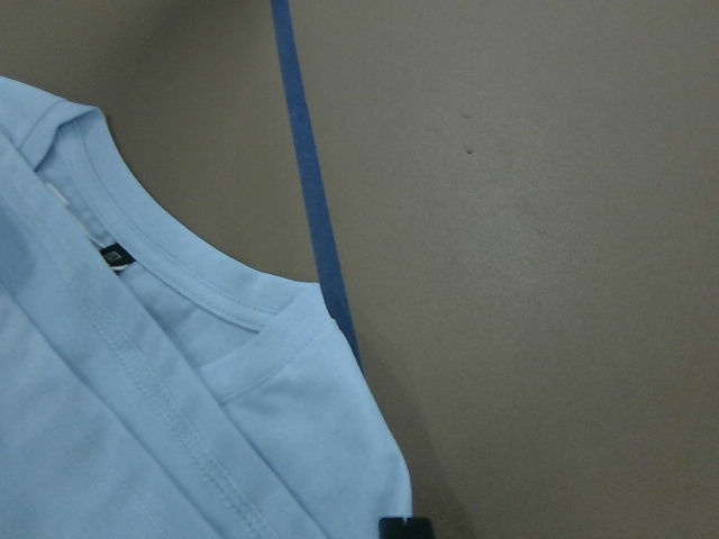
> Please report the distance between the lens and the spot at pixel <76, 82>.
0.288 meters
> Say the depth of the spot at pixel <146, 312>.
0.220 meters
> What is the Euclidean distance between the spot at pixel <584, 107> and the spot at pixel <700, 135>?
0.051 meters
